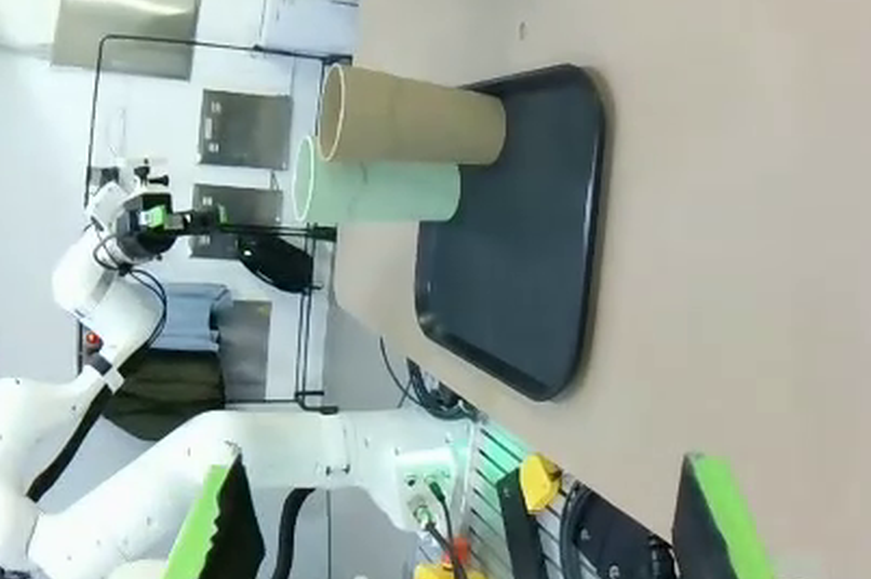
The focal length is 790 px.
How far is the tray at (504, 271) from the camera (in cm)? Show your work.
Real size: about 26.4 cm
Edge pixels: (494, 374), (525, 73)
Size in the image = sqrt((525 - 494)^2 + (374 - 73)^2) = 303 px
Distance from the camera = focal length * real size / size in the image = 790 * 26.4 / 303 = 68.8 cm
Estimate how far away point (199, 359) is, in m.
4.125
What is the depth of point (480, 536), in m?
1.035
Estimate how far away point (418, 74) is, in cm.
93.5
